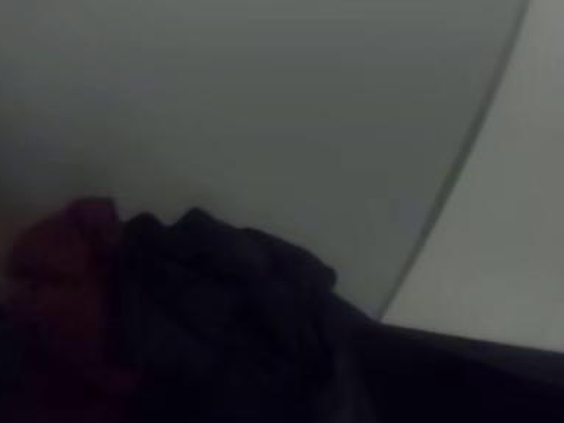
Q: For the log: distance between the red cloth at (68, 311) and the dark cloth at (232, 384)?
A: Around 10.3 centimetres
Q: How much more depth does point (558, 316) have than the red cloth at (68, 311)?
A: Around 80.5 centimetres
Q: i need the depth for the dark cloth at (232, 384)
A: Around 27.1 centimetres
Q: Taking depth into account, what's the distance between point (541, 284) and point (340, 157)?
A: Around 60.5 centimetres
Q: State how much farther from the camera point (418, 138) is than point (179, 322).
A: Around 48.1 centimetres
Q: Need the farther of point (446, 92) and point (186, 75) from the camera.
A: Point (446, 92)
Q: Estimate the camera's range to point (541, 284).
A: Around 100.2 centimetres
